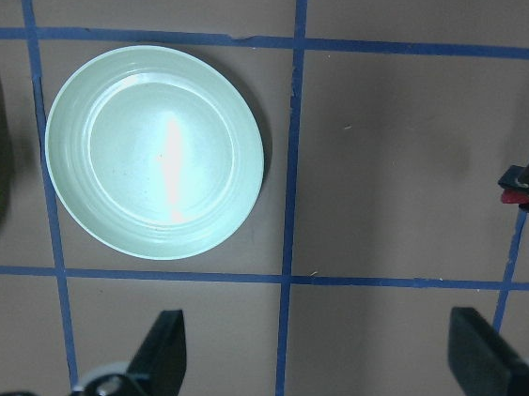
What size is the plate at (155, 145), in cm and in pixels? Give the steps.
Actual size ≈ 19.8 cm
Edge pixels: (45, 152), (262, 152)
Size in pixels = 262 − 45 = 217 px
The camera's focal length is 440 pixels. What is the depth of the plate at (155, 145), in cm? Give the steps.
Distance from the camera = focal length × actual size ÷ size in pixels = 440 × 19.8 ÷ 217 = 40.1 cm
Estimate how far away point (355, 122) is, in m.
0.42
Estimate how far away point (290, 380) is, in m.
0.52
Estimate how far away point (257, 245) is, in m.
0.46
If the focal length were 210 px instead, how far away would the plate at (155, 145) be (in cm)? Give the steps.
Distance from the camera = focal length × actual size ÷ size in pixels = 210 × 19.8 ÷ 217 = 19.2 cm
